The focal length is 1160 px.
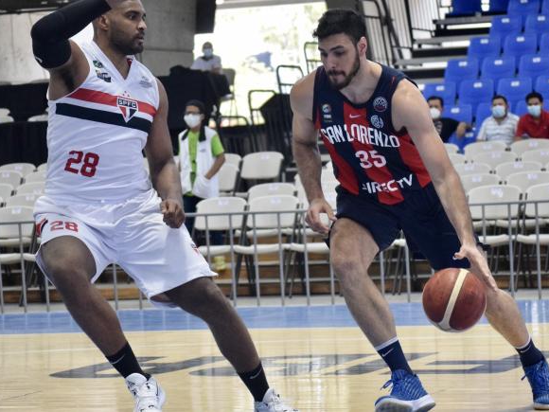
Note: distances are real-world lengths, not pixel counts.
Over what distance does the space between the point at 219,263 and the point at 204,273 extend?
8364 millimetres

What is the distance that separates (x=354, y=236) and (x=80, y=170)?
1252 millimetres

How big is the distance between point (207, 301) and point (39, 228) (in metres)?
0.81

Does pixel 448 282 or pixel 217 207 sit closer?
pixel 448 282

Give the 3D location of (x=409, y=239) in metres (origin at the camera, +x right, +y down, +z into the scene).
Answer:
(0.63, 0.15, 5.39)

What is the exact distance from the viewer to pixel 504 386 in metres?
5.84

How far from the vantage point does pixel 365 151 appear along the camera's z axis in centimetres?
524

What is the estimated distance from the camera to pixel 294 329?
9460 mm

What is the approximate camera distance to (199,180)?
45.8ft

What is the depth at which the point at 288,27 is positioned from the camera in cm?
3228

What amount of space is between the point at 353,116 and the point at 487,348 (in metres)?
3.00

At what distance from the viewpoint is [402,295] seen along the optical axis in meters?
12.4

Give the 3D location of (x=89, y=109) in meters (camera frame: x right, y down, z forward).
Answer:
(-0.81, -0.42, 5.09)

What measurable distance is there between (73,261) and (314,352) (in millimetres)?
3173

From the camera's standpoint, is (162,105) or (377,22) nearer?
(162,105)

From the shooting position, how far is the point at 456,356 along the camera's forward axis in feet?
23.8

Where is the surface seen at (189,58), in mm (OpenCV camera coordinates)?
(-1647, -2871, 22664)

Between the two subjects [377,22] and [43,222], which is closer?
[43,222]

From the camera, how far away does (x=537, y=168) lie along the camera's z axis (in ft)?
44.4

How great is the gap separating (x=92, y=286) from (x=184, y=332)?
470cm

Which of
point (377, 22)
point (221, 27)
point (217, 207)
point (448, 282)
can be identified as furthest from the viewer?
point (221, 27)

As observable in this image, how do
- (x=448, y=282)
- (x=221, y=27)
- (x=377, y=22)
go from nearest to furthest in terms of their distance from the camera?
1. (x=448, y=282)
2. (x=377, y=22)
3. (x=221, y=27)

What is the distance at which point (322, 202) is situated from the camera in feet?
17.9
